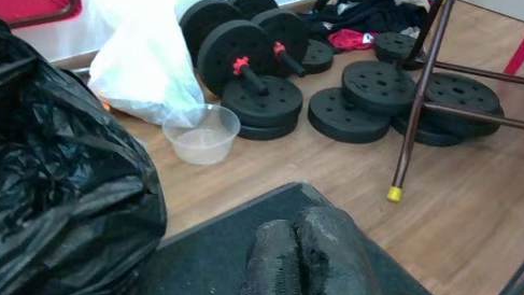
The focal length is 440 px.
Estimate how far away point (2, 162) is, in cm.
73.2
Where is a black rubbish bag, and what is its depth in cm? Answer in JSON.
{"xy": [85, 221], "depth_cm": 54.8}
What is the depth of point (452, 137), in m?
1.072
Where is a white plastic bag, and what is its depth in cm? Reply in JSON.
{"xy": [142, 73], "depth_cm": 101.5}
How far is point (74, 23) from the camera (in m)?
1.097
